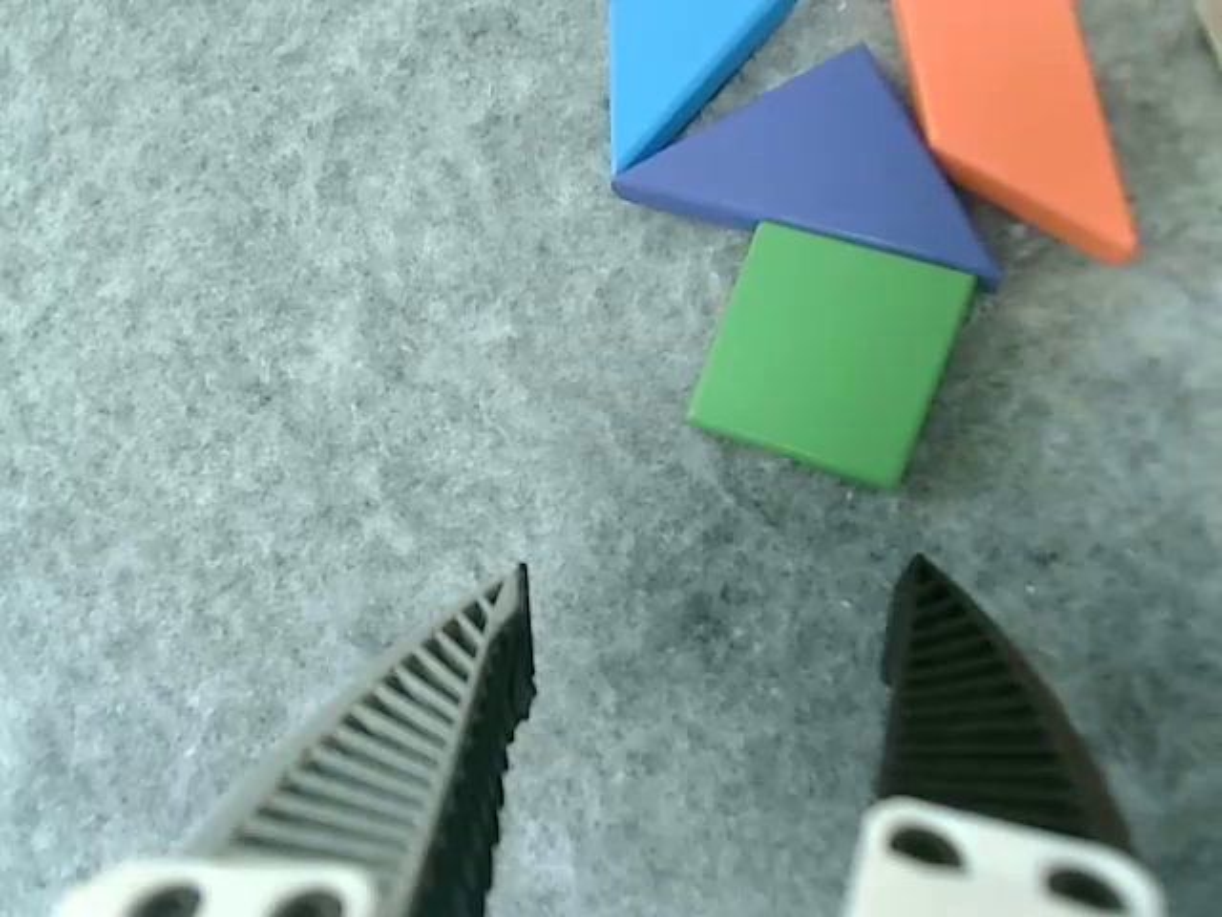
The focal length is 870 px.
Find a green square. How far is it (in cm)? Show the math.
Location: (833, 342)
Endpoints: (725, 315), (935, 385)
Size in the image = √((935 - 725)² + (385 - 315)²) = 221 px
Actual size ≈ 3.0 cm
Depth = focal length · actual size / size in the image = 870 · 3.0 / 221 = 11.8 cm
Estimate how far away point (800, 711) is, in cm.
12.7
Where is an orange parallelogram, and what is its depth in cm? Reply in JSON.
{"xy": [1003, 81], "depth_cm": 11.9}
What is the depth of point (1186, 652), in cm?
11.8
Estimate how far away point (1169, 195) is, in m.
0.136
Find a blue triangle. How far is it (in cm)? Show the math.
Location: (825, 157)
Endpoints: (806, 230), (847, 53)
Size in the image = √((847 - 806)² + (230 - 53)²) = 182 px
Actual size ≈ 2.6 cm
Depth = focal length · actual size / size in the image = 870 · 2.6 / 182 = 12.4 cm
